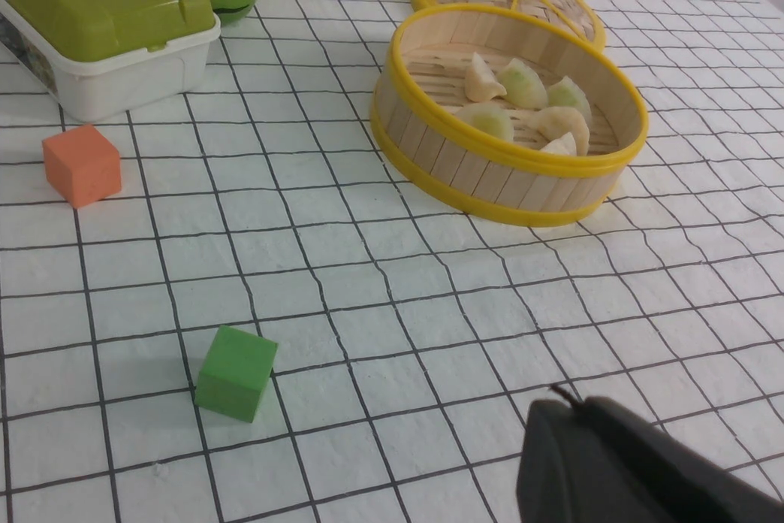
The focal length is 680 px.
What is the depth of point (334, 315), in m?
0.451
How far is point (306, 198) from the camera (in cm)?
52.1
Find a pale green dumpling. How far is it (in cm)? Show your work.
Pixel: (518, 77)
Edge pixels: (502, 68), (542, 107)
Apparent size = sqrt((542 - 502)^2 + (107 - 68)^2) = 56 px
True size: about 5.0 cm
Depth = focal length * true size / apparent size = 680 * 5.0 / 56 = 60.7 cm
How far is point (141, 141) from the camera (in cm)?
52.2
